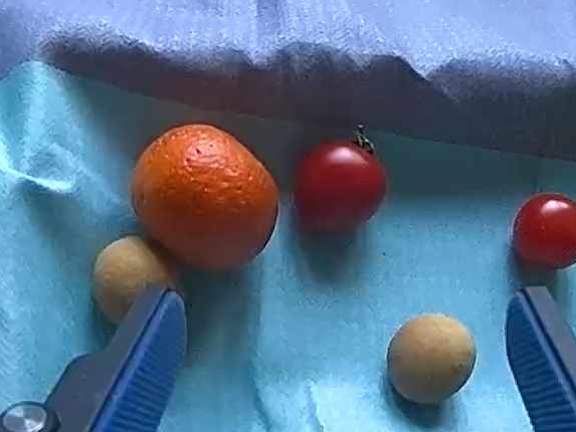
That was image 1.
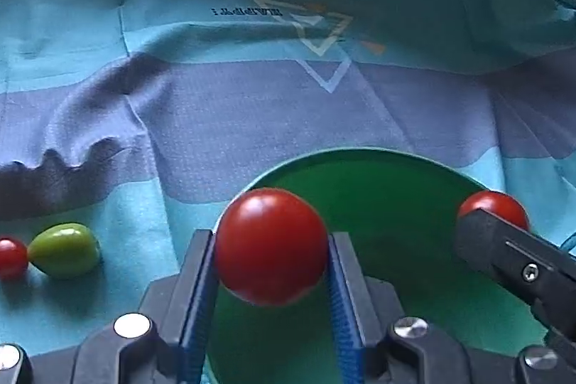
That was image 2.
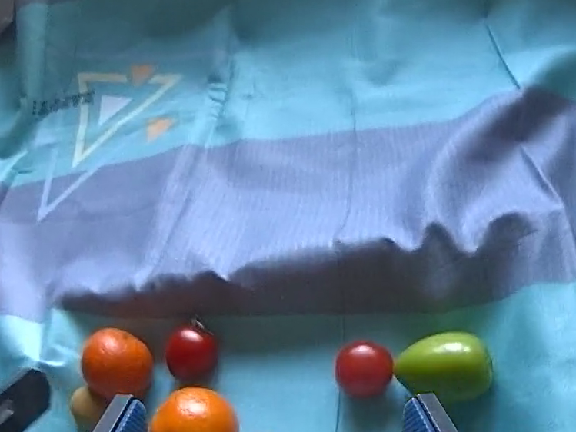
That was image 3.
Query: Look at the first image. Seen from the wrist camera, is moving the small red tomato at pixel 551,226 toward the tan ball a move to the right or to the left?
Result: Left.
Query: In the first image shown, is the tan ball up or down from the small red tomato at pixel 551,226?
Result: Down.
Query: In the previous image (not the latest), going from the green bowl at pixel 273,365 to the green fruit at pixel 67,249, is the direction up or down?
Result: Up.
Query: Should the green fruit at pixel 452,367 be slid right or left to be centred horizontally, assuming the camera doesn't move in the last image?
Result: Left.
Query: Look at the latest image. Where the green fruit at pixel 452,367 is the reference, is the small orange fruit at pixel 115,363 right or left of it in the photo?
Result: Left.
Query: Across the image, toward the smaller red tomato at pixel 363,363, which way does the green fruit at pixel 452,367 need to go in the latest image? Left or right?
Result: Left.
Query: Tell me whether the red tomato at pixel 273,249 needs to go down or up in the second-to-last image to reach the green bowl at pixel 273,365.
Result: Down.
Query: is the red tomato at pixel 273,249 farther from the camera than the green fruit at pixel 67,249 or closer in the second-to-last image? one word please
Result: Closer.
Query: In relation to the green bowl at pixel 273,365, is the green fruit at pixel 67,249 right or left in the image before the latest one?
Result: Left.
